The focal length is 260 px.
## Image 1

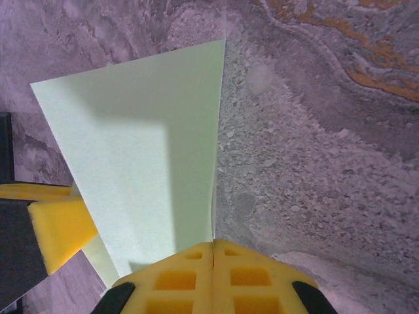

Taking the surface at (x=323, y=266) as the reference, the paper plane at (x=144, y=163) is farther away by 4.4 cm.
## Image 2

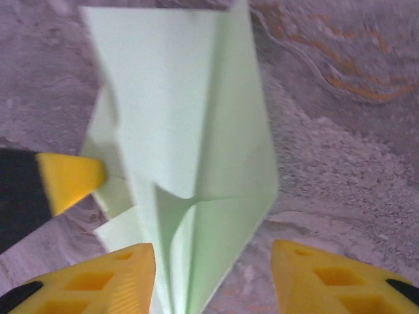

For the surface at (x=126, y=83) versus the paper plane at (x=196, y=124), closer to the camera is the paper plane at (x=196, y=124).
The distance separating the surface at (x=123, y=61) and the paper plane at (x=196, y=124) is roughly 8.1 cm.
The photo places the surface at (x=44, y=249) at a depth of 23.3 cm.
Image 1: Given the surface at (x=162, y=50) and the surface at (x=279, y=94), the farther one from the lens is the surface at (x=162, y=50).
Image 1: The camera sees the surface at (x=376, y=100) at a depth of 7.9 cm.
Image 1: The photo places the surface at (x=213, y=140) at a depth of 12.2 cm.
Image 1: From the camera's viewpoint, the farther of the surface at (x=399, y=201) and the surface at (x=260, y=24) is the surface at (x=260, y=24).
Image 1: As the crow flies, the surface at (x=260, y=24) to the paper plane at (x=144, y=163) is 8.7 cm.
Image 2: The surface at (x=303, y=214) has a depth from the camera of 12.6 cm.
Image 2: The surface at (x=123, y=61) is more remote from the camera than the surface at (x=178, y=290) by 2.9 cm.
